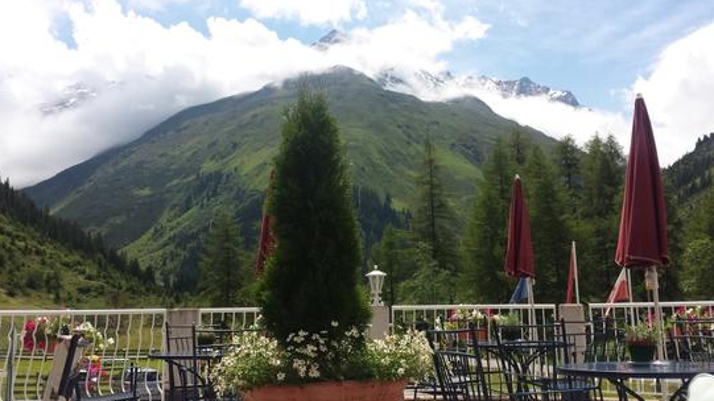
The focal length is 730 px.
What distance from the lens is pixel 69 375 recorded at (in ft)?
11.0

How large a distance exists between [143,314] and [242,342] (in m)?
3.71

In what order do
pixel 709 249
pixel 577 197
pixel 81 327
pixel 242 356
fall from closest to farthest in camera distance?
1. pixel 242 356
2. pixel 81 327
3. pixel 709 249
4. pixel 577 197

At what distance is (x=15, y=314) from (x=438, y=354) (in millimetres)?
4810

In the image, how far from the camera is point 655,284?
5417 millimetres

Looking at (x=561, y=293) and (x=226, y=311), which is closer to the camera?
(x=226, y=311)

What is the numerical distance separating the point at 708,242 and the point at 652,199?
30.1 m

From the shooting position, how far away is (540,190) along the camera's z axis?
3488 centimetres

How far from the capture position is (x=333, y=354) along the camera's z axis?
4.21m

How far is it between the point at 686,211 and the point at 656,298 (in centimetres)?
4053

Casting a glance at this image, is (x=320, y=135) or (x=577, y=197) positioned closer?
(x=320, y=135)

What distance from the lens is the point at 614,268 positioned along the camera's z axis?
34832 millimetres

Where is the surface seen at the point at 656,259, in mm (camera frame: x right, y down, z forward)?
(2079, 407, 5097)

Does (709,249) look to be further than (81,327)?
Yes

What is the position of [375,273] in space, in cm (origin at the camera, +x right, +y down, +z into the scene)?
(22, 89, 894)

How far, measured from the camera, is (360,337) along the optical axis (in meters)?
4.43

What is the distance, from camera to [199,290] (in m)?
49.7

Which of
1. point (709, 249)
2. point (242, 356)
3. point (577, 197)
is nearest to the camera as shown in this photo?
point (242, 356)

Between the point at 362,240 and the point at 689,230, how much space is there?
36.7 metres

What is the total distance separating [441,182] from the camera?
1544 inches

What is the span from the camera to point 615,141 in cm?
3917

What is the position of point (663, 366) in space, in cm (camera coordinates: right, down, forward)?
(184, 100, 442)

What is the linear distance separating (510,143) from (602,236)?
8.71 meters
